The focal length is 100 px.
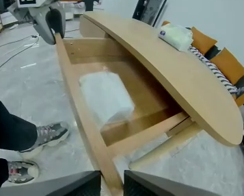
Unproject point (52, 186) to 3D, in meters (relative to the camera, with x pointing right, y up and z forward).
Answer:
(-0.051, -0.062, 0.048)

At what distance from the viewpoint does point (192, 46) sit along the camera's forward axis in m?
1.533

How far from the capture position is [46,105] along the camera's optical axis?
537 millimetres

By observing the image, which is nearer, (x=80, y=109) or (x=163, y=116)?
(x=80, y=109)

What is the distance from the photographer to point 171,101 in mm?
311

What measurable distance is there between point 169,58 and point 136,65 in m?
0.113

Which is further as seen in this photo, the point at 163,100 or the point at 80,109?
the point at 163,100

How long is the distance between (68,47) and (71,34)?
1.577m

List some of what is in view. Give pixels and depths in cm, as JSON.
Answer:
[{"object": "floor", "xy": [22, 80], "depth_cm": 61.0}]

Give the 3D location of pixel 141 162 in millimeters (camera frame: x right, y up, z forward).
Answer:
(93, -278, 393)

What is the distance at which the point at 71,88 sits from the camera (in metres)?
0.129

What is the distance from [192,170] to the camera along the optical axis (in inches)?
21.23

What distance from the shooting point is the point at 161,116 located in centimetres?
26.4

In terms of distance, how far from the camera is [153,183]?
6.5 centimetres

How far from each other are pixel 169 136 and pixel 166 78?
16.7cm

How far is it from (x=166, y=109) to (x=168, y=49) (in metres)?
0.235

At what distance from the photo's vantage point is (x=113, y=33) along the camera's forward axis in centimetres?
30.6

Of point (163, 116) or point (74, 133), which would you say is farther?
point (74, 133)
